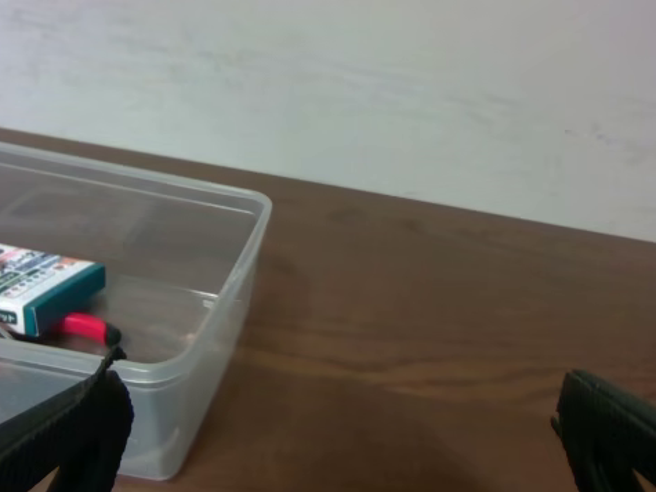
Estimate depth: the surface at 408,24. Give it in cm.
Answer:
Around 51.0 centimeters.
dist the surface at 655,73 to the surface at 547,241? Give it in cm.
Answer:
Around 23.0 centimeters.
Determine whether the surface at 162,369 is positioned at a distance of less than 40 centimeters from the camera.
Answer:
Yes.
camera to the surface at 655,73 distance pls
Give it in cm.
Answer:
Around 51.5 centimeters.
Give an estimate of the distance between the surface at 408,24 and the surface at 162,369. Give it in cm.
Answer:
Around 47.3 centimeters.
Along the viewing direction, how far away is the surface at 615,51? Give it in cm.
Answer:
Around 50.7 centimeters.
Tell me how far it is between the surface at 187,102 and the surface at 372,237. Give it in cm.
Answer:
Around 29.6 centimeters.
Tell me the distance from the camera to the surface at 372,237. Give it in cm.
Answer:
Around 51.2 centimeters.
